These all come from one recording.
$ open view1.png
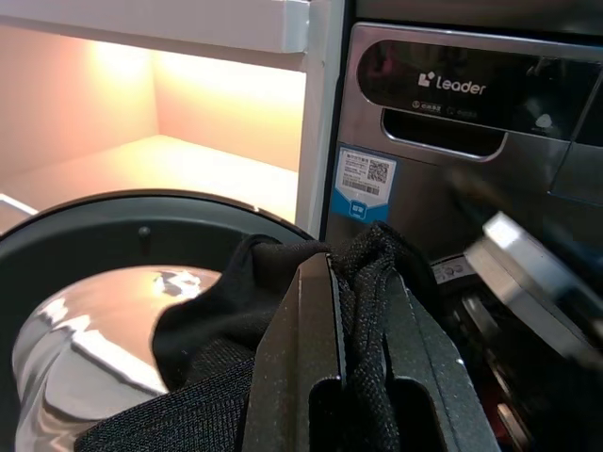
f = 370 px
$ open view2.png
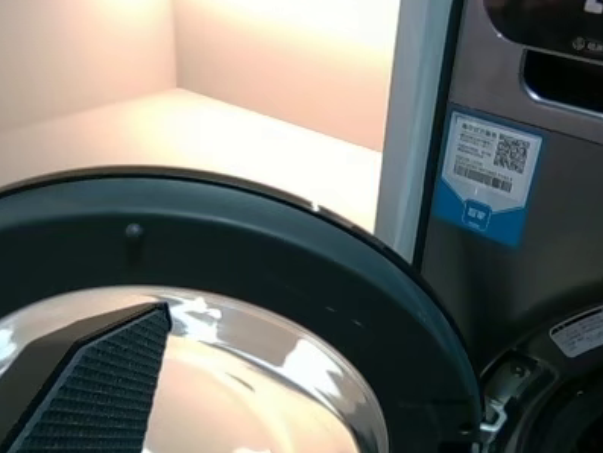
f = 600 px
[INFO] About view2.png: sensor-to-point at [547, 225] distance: 35.5 cm.
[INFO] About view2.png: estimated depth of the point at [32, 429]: 7.0 cm.
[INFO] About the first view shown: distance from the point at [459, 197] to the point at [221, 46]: 25.8 cm.
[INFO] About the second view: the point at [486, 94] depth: 34.7 cm.
